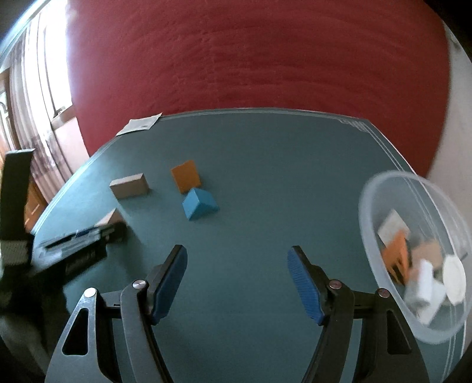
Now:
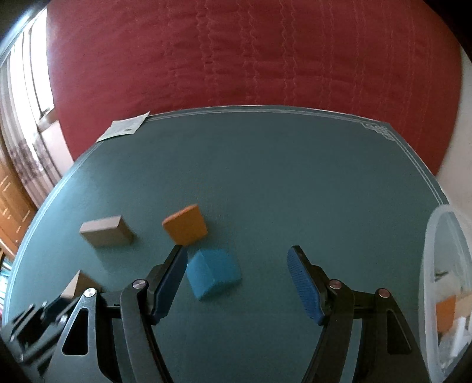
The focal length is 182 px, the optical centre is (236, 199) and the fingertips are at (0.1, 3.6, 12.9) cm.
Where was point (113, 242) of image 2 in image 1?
[134, 193]
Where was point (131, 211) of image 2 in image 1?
[148, 174]
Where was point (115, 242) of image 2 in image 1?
[136, 193]
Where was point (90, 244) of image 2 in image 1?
[116, 197]
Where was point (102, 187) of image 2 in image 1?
[125, 164]
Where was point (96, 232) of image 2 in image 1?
[123, 184]
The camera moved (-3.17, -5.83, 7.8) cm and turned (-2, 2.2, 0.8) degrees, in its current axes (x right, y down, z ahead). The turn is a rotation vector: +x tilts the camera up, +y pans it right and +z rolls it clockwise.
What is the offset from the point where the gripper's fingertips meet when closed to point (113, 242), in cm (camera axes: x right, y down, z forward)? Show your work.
Match in image 1: (134, 193)
Lens distortion: too large to triangulate
Estimated depth ~ 14.9 cm
Right of the camera ~ -12.4 cm
Down from the camera ~ 4.3 cm
From the fingertips = (right, down, depth) - fingertips = (-12.4, 4.3, 14.9) - (0.1, 3.6, 12.9) = (-12.5, 0.7, 2.0) cm
Between the fingers? no
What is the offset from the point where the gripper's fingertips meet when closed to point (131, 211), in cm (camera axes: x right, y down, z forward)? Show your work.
Match in image 1: (148, 174)
Lens distortion: too large to triangulate
Estimated depth ~ 18.6 cm
Right of the camera ~ -12.2 cm
Down from the camera ~ 1.4 cm
From the fingertips = (right, down, depth) - fingertips = (-12.2, 1.4, 18.6) - (0.1, 3.6, 12.9) = (-12.3, -2.2, 5.7) cm
Between the fingers? no
